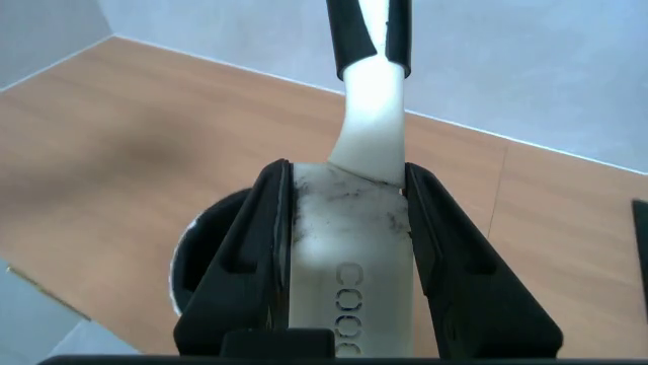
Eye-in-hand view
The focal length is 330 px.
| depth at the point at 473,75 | 58 centimetres |
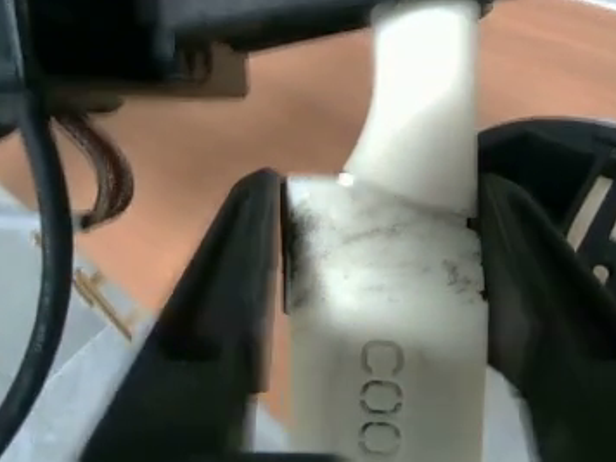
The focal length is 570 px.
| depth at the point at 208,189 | 58 centimetres |
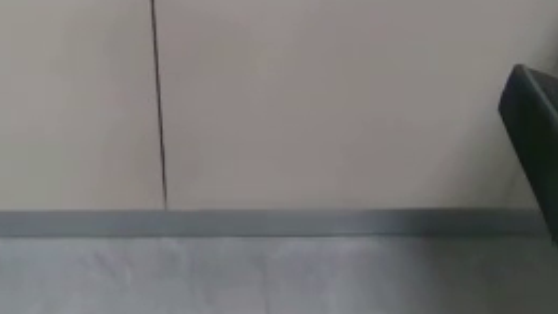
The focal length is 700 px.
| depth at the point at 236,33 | 68 centimetres |
